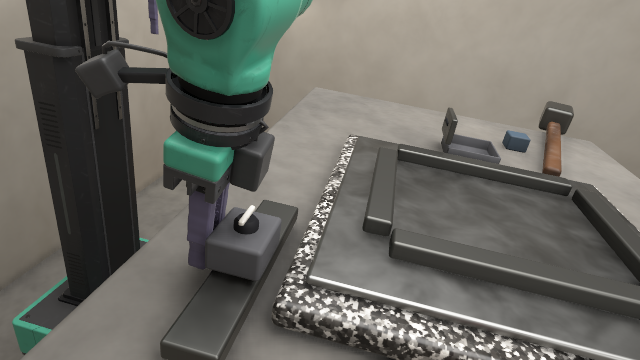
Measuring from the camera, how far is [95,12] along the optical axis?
0.75m

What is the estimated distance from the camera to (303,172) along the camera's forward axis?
1.984 ft

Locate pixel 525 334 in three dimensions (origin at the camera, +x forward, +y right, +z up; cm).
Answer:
(31.3, 16.7, -12.6)

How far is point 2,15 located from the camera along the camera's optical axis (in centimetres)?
107.9

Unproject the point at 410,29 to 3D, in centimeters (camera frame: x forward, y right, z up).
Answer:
(233.1, 54.9, 91.3)

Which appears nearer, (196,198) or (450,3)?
(196,198)

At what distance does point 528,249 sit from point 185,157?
1.236 ft

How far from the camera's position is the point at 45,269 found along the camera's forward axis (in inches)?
54.35

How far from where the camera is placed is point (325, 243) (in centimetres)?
38.1

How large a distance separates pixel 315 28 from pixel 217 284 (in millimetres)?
2363

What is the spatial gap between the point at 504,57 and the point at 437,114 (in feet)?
5.13

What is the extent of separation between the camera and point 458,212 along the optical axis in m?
0.48

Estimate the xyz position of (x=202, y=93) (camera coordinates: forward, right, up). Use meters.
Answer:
(0.234, -0.072, 0.053)

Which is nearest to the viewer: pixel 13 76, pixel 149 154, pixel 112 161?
pixel 112 161

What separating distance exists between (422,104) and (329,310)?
2.36 meters

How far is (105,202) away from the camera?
89.8 cm

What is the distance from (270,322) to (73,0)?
27.68 inches

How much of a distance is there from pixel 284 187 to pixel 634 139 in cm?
265.7

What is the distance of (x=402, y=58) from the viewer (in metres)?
2.41

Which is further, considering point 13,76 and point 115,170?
point 13,76

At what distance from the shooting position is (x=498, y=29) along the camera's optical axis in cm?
223.6

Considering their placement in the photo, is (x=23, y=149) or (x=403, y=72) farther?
(x=403, y=72)

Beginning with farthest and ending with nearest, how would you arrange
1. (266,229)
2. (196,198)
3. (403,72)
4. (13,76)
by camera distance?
(403,72) → (13,76) → (266,229) → (196,198)
